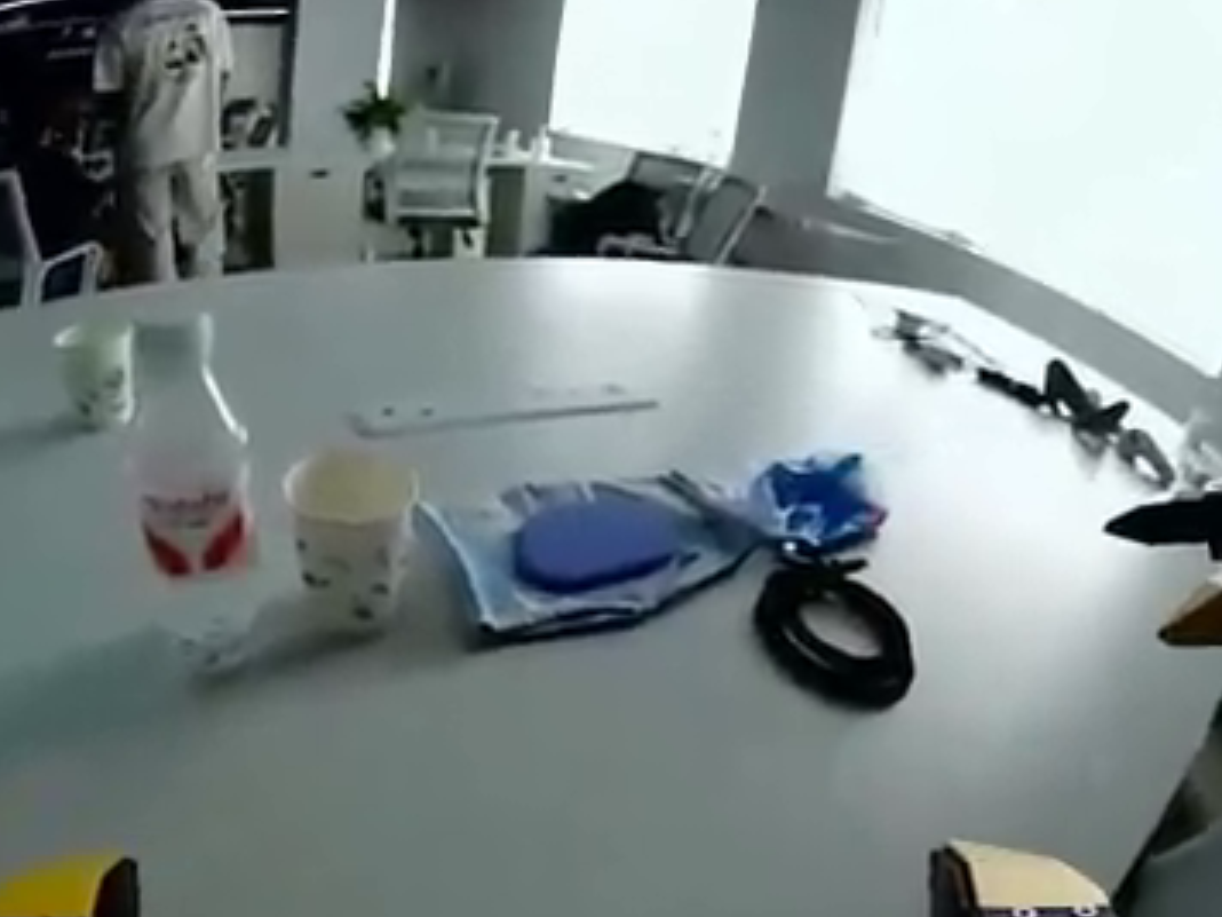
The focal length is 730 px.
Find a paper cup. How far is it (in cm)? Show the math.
Location: (351, 496)
Edges: (351, 451), (351, 630)
Apparent size = 630 − 451 = 179 px
True size ≈ 9.5 cm
Depth = focal length × true size ÷ apparent size = 730 × 9.5 ÷ 179 = 38.7 cm
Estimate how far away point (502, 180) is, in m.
3.263
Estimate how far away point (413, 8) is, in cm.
528.2
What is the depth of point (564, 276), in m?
1.087
